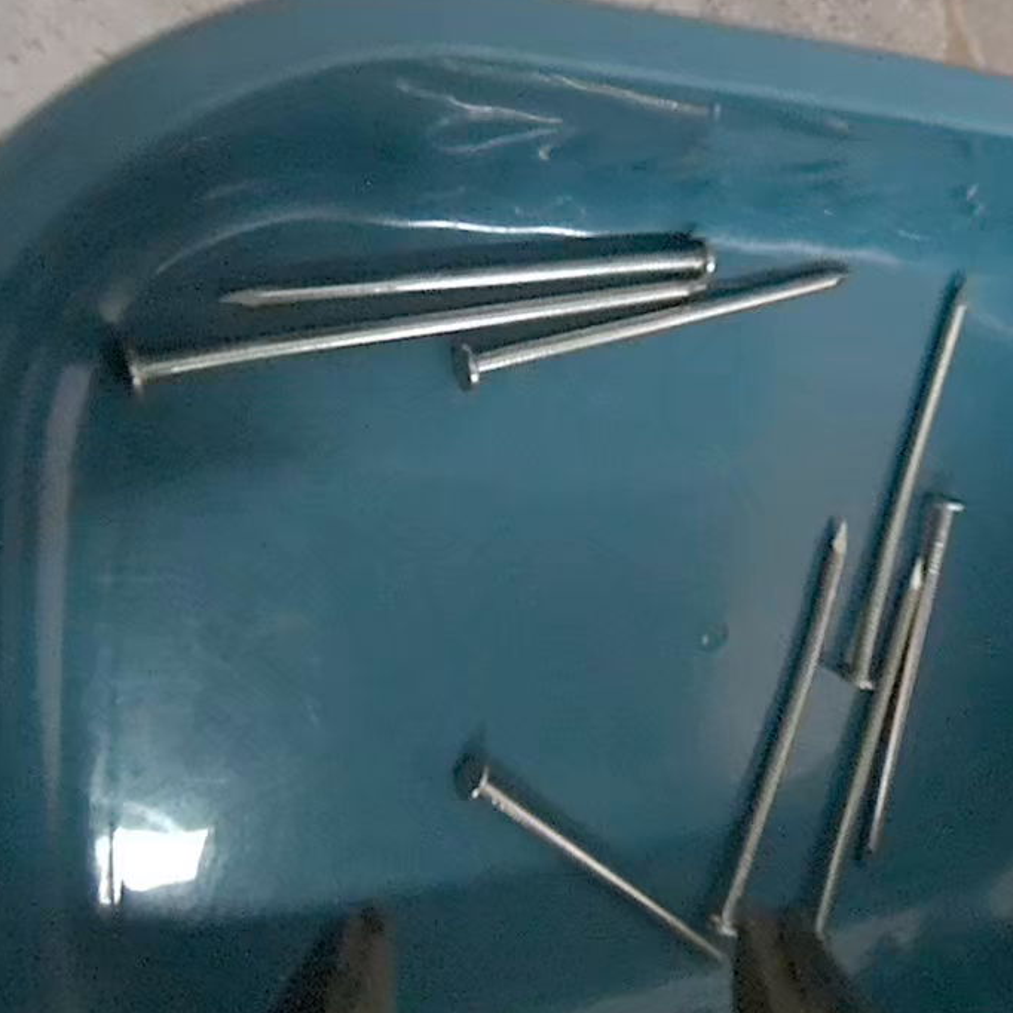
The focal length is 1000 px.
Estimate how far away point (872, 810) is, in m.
0.20
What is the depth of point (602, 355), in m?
0.16
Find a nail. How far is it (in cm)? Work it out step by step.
Pixel: (829, 574)
Opposite edges: (720, 935), (846, 524)
Size in pixels = √((846 - 720)² + (935 - 524)²) = 430 px
Real size ≈ 7.5 cm
Distance from the camera = focal length × real size / size in pixels = 1000 × 7.5 / 430 = 17.4 cm
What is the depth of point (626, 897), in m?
0.18
